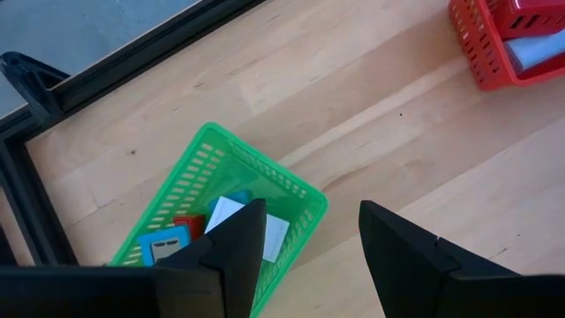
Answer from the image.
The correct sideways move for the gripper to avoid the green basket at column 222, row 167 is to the right.
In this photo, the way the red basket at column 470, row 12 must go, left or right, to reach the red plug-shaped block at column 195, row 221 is left.
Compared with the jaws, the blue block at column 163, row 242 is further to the left in the image.
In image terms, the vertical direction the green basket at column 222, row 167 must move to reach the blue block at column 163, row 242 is down.
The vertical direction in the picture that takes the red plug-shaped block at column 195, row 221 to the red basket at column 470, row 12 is up.
